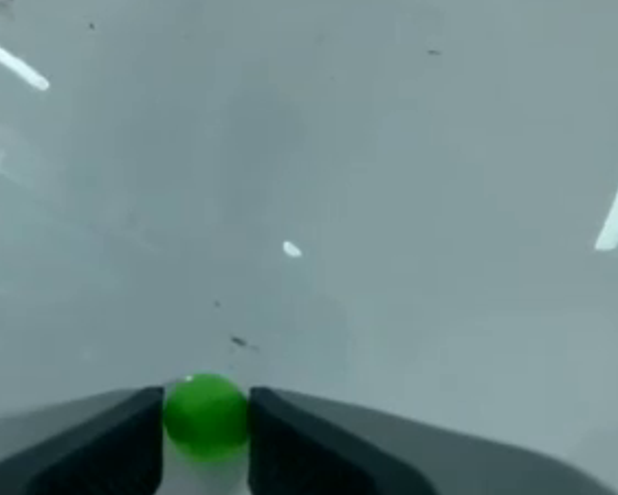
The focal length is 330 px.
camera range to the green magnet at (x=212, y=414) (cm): 10.1
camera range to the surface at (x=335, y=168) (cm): 14.5
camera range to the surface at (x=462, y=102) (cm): 15.8
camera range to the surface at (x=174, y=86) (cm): 16.1
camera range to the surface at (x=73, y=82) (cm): 16.7
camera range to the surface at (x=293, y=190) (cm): 14.1
